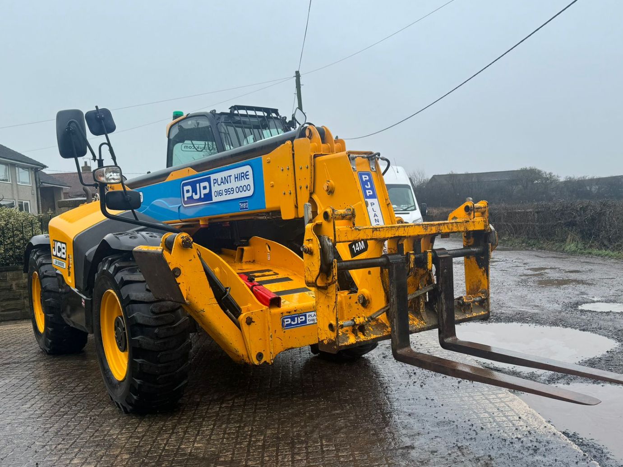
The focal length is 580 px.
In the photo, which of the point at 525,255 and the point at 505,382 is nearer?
the point at 505,382

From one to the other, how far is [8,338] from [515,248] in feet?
52.8

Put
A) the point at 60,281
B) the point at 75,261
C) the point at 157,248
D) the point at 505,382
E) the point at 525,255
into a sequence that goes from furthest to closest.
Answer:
the point at 525,255
the point at 60,281
the point at 75,261
the point at 157,248
the point at 505,382

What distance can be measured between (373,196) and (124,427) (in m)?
2.57

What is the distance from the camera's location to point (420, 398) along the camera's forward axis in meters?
4.73

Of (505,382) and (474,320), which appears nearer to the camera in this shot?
(505,382)

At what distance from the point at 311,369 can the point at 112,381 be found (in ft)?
6.09

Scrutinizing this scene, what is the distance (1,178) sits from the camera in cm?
3611

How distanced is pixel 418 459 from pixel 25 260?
6.51 metres

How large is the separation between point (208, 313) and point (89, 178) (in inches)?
1559

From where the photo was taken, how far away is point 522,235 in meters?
20.3

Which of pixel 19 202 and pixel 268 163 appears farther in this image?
pixel 19 202

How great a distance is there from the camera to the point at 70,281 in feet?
19.5

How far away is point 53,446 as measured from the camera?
4.23 metres

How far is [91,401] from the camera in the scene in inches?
204

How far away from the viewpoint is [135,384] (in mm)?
4381

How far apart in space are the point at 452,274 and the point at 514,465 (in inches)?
50.1

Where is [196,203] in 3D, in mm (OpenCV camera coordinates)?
(-1042, -267, 5358)

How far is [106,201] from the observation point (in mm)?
4566

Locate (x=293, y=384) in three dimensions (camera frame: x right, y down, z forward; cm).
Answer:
(-16, 138, 531)

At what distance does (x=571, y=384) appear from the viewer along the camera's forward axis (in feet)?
15.9

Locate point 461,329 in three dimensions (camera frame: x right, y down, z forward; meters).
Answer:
(1.88, 1.21, 7.13)

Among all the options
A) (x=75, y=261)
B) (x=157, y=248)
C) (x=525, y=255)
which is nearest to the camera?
(x=157, y=248)
